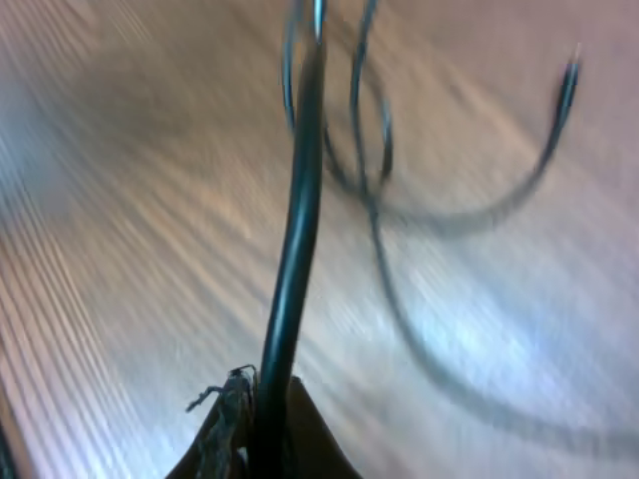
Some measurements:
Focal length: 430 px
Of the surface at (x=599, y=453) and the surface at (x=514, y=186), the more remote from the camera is the surface at (x=514, y=186).
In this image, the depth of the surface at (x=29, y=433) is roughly 25.2 cm.
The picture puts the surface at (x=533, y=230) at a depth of 24.5 cm.
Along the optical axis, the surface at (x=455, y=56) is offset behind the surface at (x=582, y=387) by 6.2 cm.
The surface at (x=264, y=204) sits 27.3 cm from the camera.
